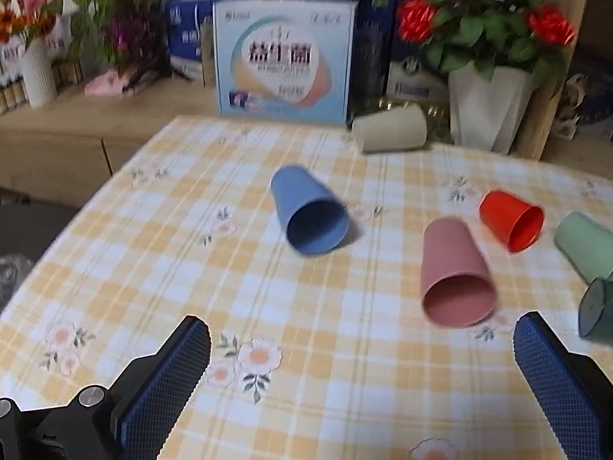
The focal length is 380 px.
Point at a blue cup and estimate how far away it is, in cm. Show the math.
Location: (312, 217)
Opposite edges: (288, 165), (329, 251)
Apparent size = √((329 − 288)² + (251 − 165)²) = 95 px
Real size ≈ 11.1 cm
Depth = focal length × real size ÷ apparent size = 380 × 11.1 ÷ 95 = 44.4 cm
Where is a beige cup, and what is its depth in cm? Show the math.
Location: (401, 128)
Opposite edges: (354, 137), (426, 125)
Apparent size = √((426 − 354)² + (137 − 125)²) = 73 px
Real size ≈ 11.5 cm
Depth = focal length × real size ÷ apparent size = 380 × 11.5 ÷ 73 = 59.9 cm
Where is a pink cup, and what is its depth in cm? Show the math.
Location: (452, 261)
Opposite edges: (421, 272), (489, 272)
Apparent size = 489 − 421 = 68 px
Real size ≈ 6.1 cm
Depth = focal length × real size ÷ apparent size = 380 × 6.1 ÷ 68 = 34.1 cm
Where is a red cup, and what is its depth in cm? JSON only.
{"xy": [510, 217], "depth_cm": 41.3}
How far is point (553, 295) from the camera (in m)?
0.385
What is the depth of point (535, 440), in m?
0.249
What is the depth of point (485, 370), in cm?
30.7
